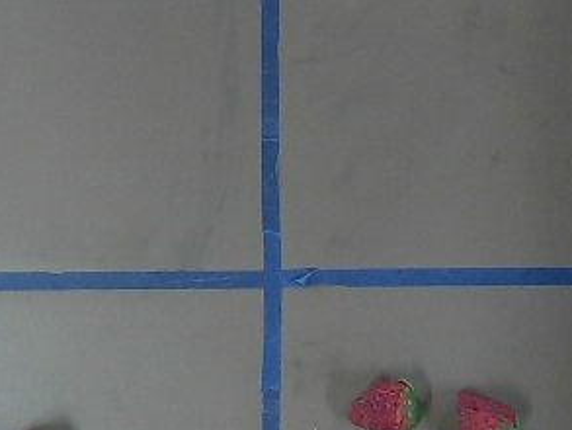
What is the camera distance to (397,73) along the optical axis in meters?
0.509

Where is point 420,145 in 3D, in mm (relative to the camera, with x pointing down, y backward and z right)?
(-38, -510, 73)

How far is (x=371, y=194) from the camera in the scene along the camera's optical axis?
19.97 inches

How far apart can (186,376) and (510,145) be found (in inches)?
8.63

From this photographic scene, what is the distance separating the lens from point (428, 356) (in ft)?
1.669

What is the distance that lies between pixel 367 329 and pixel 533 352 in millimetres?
94

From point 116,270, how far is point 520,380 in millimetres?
233

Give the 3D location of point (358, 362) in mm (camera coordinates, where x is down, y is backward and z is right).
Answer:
(82, -505, 40)

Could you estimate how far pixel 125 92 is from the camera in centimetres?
49.5

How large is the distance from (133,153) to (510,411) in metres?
0.246

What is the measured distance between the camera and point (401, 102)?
1.672 ft

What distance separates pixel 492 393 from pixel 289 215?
0.151 meters

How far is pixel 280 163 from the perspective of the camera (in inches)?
19.78

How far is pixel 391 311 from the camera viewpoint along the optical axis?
1.664 feet

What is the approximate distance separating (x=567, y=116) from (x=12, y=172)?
30.6cm

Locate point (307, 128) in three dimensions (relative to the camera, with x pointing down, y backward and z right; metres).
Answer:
(-0.047, -0.504, 0.011)

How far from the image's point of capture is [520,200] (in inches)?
20.27

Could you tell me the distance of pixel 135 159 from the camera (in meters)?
0.495
